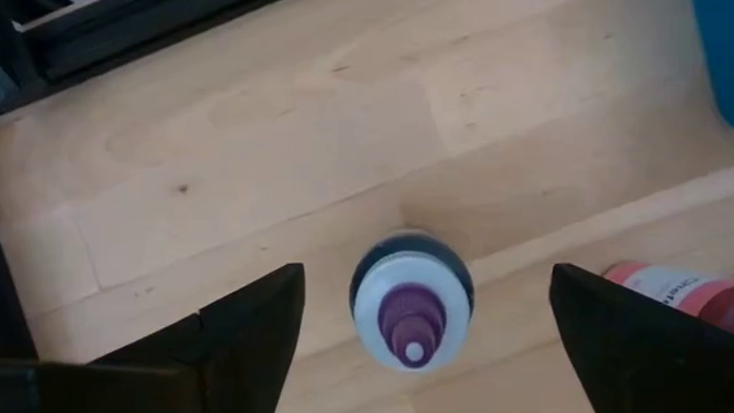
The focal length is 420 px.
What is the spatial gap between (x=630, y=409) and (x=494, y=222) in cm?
11.3

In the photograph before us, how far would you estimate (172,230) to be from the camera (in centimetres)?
18.7

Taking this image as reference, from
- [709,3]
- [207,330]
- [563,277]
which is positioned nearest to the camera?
[207,330]

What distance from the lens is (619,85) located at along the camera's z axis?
18.4 centimetres

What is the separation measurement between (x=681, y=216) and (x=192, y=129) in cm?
21.9

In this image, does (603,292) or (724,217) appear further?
(724,217)

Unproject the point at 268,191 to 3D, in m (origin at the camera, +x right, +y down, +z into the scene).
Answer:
(-0.043, -0.006, 0.186)

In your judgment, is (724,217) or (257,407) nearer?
(257,407)

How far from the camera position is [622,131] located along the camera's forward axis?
18.2cm

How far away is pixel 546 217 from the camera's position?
182 millimetres

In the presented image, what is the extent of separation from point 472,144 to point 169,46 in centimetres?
14.2

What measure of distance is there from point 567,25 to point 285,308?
17.6cm

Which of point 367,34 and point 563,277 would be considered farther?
point 367,34

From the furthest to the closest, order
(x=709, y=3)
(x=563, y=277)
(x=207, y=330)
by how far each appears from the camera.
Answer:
(x=709, y=3) → (x=563, y=277) → (x=207, y=330)

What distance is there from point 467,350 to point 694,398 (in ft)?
0.41

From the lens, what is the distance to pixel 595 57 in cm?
18.5

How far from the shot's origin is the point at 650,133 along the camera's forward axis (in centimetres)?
18.2

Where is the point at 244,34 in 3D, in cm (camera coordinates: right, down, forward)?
(-5.5, -7.7, 19.0)

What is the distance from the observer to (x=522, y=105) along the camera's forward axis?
185 millimetres

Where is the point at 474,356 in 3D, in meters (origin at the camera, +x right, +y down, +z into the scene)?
(0.047, 0.066, 0.182)

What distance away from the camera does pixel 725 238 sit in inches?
7.04

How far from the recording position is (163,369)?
0.201 ft

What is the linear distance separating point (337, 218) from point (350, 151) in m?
0.03
